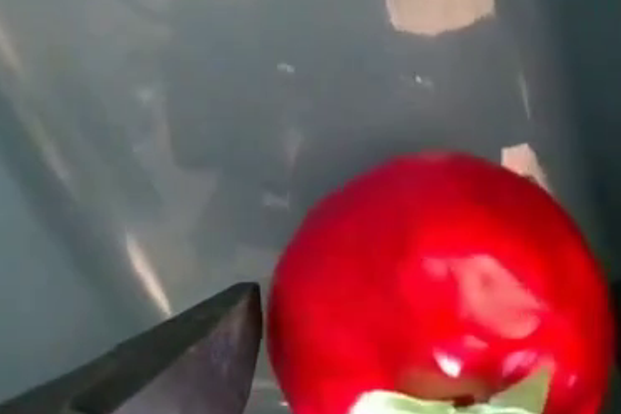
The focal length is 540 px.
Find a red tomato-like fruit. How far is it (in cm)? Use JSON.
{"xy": [439, 292], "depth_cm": 8.1}
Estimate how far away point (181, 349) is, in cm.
7.4
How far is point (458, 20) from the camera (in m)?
0.13
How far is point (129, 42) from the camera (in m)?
0.12
